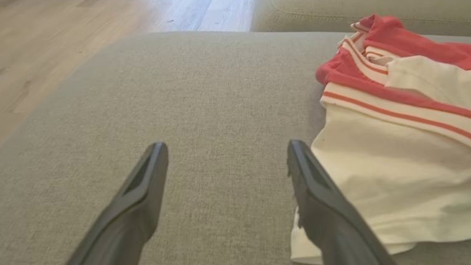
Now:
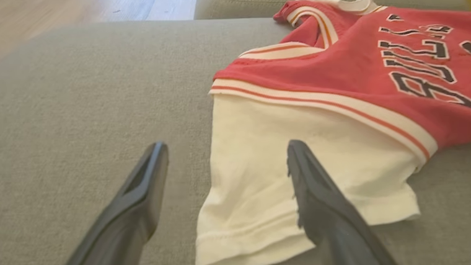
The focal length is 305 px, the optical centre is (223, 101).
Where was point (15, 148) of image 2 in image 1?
[117, 138]
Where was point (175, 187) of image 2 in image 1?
[265, 183]
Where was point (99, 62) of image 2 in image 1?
[180, 67]
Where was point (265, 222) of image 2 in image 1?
hidden
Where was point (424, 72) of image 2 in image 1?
out of view
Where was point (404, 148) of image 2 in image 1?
out of view
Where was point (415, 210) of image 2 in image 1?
out of view
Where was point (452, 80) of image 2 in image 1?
out of view
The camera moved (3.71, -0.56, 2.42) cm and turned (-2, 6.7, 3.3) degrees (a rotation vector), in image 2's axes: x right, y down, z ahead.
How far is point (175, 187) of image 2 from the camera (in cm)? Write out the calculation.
In image 1: (265, 183)
Lens distortion: small
With the camera's turn undone = (265, 183) rotated by (2, -6.7, -3.3) degrees = (233, 169)
Disparity in x = 233 - 175 = 58 px
Pixels from centre = 233 - 223 = 10 px
Depth = (focal length * move right - pixels from centre * move ahead) / disparity = (305 * 3.71 - 10 * 2.42) / 58 = (1131.55 - 24.2) / 58 = 1107.35 / 58 = 19.1 cm
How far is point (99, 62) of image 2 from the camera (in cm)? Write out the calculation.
In image 1: (180, 67)
Lens distortion: small
With the camera's turn undone = (180, 67) rotated by (2, -6.7, -3.3) degrees = (140, 59)
Disparity in x = 140 - 99 = 41 px
Pixels from centre = 140 - 223 = -83 px
Depth = (focal length * move right - pixels from centre * move ahead) / disparity = (305 * 3.71 - (-83) * 2.42) / 41 = (1131.55 - (-200.86)) / 41 = 1332.41 / 41 = 32.5 cm
